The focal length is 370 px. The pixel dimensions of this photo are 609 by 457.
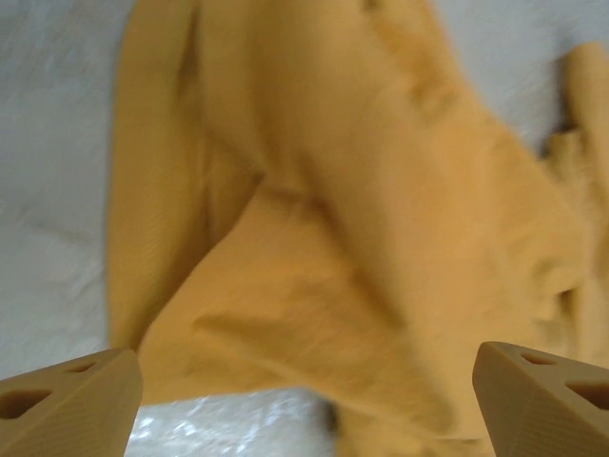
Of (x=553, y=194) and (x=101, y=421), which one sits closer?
(x=101, y=421)

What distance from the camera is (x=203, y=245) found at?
15.7 cm

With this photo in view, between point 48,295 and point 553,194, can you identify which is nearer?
point 48,295

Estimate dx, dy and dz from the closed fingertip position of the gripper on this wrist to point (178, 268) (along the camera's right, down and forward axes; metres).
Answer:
(-0.051, -0.017, 0.058)

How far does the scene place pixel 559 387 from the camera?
0.223 feet

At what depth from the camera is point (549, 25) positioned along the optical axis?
297mm

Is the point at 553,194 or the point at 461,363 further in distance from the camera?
the point at 553,194

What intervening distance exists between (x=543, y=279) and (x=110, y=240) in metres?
0.258

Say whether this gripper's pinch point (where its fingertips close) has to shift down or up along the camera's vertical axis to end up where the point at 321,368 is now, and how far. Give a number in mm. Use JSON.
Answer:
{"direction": "down", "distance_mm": 32}

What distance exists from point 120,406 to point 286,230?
94 millimetres

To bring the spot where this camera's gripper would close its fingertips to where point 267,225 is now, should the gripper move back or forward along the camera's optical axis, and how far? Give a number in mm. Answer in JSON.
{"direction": "forward", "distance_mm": 65}

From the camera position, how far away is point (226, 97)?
15.2cm

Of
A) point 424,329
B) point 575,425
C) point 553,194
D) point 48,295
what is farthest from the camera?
point 553,194

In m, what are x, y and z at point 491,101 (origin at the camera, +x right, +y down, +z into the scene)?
(0.136, -0.089, 0.263)

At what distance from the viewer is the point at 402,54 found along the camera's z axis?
7.57 inches

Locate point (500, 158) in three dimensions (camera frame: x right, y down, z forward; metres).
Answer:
(0.127, -0.043, 0.234)

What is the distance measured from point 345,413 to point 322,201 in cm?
10.5

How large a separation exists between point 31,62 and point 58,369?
109 millimetres

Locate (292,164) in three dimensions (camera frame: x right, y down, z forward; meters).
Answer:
(-0.003, -0.026, 0.154)

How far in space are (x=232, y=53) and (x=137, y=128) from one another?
4.9 cm

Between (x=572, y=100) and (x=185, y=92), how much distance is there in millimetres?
314

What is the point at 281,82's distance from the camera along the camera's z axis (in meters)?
0.147

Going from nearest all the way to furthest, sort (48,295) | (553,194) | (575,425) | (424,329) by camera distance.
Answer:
1. (575,425)
2. (48,295)
3. (424,329)
4. (553,194)

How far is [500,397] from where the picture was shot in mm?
83

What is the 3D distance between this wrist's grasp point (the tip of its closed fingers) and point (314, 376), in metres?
0.085

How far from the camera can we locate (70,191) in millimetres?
136

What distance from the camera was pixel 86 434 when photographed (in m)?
0.073
